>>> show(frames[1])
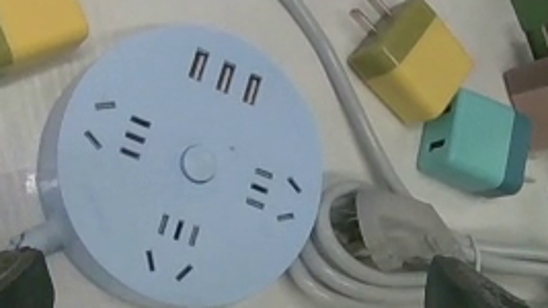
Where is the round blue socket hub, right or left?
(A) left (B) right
(A) left
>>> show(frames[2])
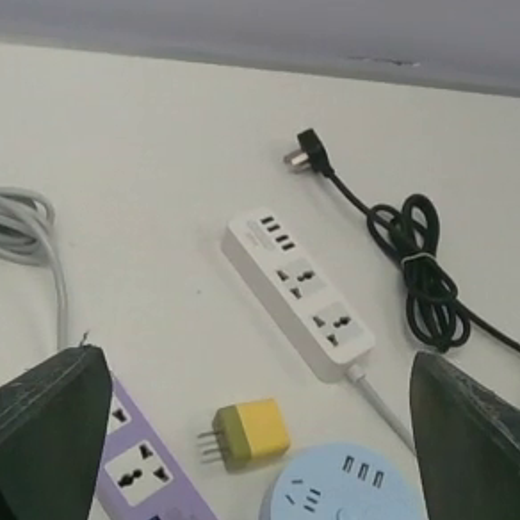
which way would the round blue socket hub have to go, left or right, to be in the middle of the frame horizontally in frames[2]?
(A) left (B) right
(A) left
